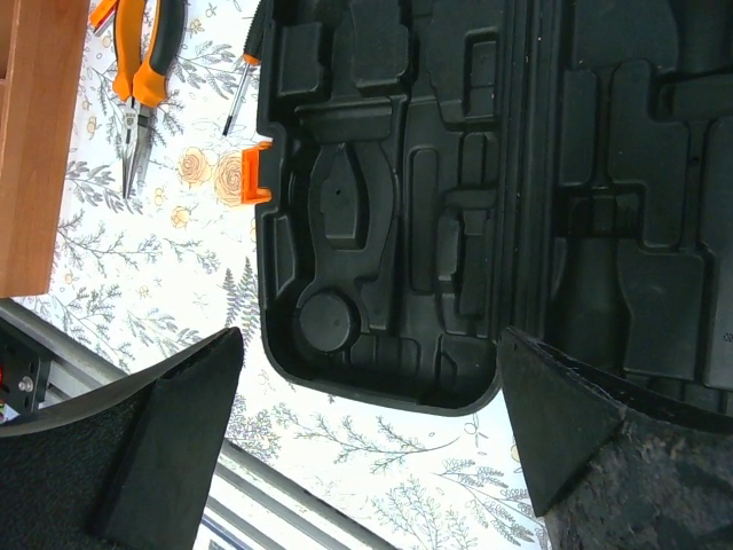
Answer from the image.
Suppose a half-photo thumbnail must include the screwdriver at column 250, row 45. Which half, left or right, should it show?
left
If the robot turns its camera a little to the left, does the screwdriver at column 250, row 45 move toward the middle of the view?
yes
